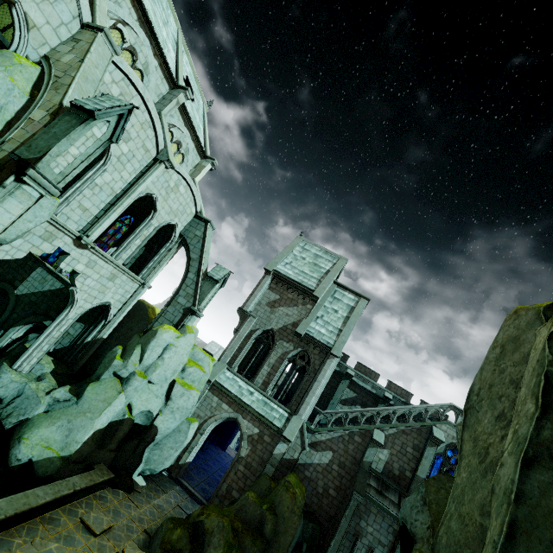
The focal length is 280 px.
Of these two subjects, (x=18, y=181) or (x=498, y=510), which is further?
(x=18, y=181)

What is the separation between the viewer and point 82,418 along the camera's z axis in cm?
1334

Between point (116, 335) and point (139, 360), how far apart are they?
4710mm

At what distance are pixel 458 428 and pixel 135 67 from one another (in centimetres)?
2362

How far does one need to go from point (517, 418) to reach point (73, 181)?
3116 cm

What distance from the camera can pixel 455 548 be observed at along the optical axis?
11.8 ft

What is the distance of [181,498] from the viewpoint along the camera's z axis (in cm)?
1680

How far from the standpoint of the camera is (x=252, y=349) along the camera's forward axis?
24781 millimetres

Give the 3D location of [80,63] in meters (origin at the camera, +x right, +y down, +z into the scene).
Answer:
(-6.65, -7.24, 9.40)

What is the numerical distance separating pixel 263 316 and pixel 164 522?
13.6 m

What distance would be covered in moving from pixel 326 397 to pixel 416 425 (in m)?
6.68

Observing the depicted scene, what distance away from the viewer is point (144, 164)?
15.5 meters

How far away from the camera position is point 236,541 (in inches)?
509

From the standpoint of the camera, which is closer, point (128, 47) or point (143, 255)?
point (128, 47)

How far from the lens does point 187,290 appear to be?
18.5 m

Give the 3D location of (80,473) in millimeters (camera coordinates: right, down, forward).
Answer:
(-9434, 9517, 13328)

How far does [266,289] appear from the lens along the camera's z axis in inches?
940

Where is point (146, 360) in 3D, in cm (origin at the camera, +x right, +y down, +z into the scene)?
(-727, 471, 1546)

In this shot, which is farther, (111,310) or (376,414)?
(376,414)

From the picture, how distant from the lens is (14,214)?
7496 mm

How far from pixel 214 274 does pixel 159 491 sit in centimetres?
1327

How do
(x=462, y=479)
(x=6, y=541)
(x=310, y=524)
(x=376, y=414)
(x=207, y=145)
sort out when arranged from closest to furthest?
(x=462, y=479), (x=6, y=541), (x=310, y=524), (x=376, y=414), (x=207, y=145)

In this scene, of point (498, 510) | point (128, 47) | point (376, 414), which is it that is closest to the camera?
point (498, 510)
